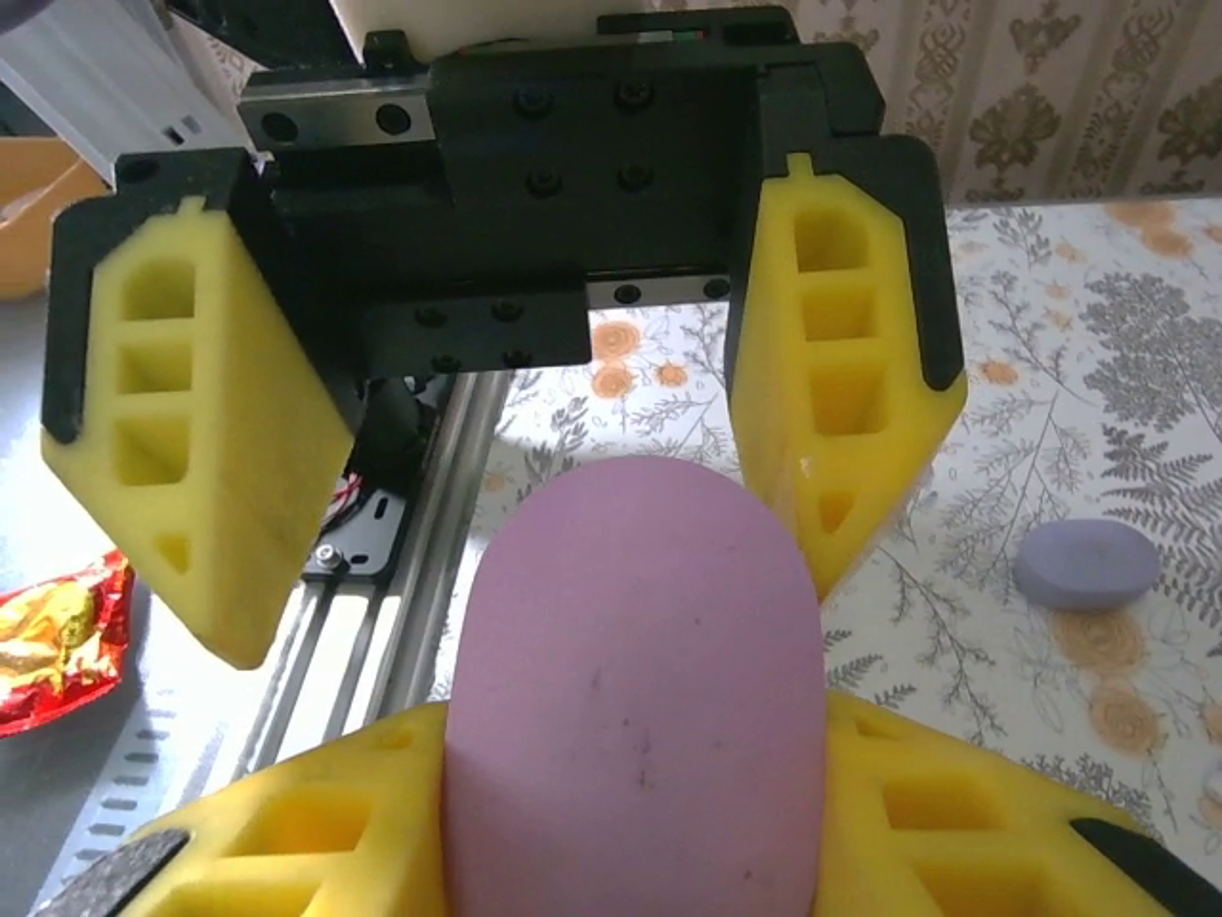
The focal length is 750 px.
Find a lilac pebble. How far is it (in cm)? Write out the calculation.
Position in the image: (1085, 564)
Edge pixels: (1085, 518), (1085, 612)
Span in the image = 612 - 518 = 94 px
Actual span ~ 4.5 cm
Depth = focal length * actual span / span in the image = 750 * 4.5 / 94 = 35.9 cm
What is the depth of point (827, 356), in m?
0.102
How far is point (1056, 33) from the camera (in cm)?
54.6
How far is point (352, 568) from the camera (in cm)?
41.3
